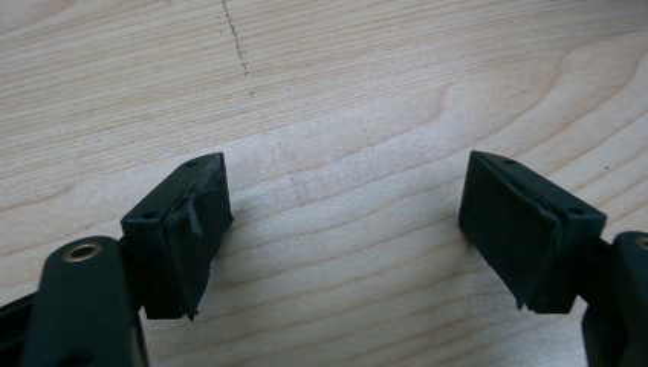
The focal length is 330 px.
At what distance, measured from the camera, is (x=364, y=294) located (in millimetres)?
95

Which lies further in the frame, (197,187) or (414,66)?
(414,66)

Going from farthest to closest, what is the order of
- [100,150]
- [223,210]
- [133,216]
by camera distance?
1. [100,150]
2. [223,210]
3. [133,216]

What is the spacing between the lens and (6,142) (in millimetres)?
115

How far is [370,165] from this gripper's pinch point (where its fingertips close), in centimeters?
1.2

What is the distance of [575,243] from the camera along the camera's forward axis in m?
0.064

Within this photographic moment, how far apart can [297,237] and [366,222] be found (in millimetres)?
22

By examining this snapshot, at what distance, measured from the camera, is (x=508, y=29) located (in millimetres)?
142

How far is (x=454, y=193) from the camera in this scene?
0.358ft

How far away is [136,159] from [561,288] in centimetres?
12.5

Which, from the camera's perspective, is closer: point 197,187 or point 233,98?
point 197,187

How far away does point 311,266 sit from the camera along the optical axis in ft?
0.323

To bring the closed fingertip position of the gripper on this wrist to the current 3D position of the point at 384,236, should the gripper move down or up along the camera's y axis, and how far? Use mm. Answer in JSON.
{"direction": "down", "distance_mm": 21}

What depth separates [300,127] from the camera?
119 mm

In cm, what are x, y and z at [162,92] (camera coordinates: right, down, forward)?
(-6.1, -3.5, 12.5)

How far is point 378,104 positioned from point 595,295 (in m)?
0.085

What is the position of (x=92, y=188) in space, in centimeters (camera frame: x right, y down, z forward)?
(-7.6, 0.2, 10.8)

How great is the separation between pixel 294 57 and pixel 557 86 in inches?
4.10

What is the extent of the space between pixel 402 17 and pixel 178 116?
0.337ft

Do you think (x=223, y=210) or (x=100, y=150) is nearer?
(x=223, y=210)

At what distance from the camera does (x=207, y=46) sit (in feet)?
0.444

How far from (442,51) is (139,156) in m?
0.123

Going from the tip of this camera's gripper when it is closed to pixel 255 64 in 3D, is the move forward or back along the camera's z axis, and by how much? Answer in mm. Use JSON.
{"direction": "forward", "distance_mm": 24}

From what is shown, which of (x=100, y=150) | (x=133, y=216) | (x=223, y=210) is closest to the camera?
(x=133, y=216)

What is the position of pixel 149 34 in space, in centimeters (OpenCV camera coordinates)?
(-7.3, -6.3, 13.8)

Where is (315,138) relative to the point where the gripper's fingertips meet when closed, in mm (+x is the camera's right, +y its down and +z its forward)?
(-8, -11, 10)

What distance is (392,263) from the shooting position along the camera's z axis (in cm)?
9.9
